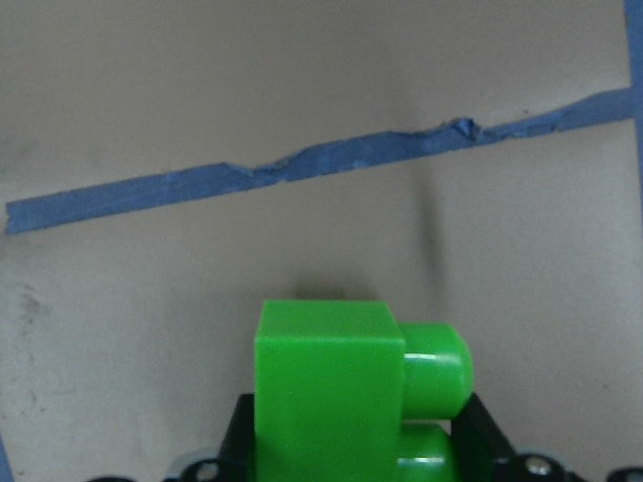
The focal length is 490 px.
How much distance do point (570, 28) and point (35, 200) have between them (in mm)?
180

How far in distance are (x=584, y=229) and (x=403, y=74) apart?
8.1 cm

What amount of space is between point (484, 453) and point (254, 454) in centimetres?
5.9

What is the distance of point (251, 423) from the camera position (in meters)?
0.133

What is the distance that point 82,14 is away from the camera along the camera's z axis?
0.148 meters

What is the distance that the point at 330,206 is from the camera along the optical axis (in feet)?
0.526

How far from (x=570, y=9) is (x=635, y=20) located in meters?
0.022

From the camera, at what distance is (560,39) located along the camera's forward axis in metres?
0.155

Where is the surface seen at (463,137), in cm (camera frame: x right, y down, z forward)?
(4.6, -3.4, 15.9)

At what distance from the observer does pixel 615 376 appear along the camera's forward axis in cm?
17.4

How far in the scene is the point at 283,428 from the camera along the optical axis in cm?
12.2

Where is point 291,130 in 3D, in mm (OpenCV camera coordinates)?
(-10, -36, 156)

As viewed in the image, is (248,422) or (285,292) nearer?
(248,422)

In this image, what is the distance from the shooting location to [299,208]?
16.0 centimetres

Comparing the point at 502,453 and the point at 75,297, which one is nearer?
the point at 502,453

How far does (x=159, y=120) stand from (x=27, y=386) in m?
0.101

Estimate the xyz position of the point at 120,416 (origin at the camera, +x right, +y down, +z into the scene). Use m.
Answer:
(-0.070, 0.061, 0.168)

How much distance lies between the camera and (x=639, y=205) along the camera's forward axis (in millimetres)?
165

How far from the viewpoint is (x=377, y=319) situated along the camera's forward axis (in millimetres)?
133

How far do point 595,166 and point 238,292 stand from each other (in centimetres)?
12.6
